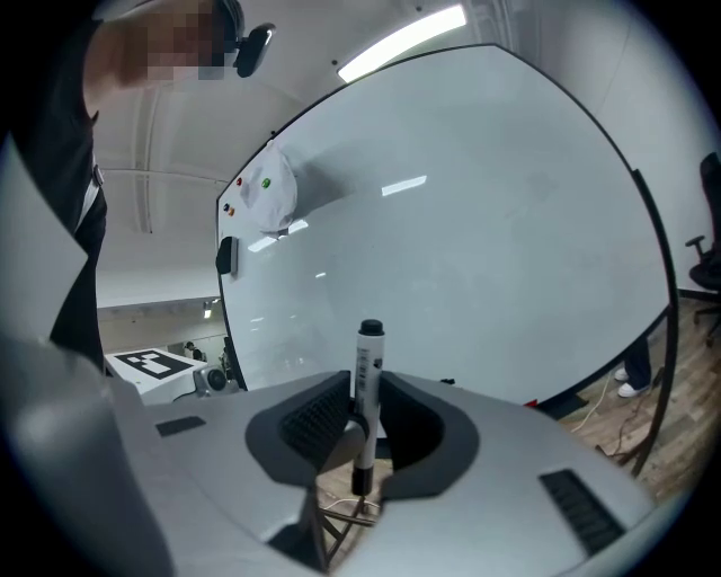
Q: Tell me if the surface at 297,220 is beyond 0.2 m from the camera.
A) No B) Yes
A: B
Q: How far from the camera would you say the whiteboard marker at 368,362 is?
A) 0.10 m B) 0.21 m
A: A
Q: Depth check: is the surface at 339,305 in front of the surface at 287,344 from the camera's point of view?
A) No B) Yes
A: B
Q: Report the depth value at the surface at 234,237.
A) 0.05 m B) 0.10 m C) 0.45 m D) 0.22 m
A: C
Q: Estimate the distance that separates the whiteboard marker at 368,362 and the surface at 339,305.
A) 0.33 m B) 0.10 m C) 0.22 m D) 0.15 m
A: C
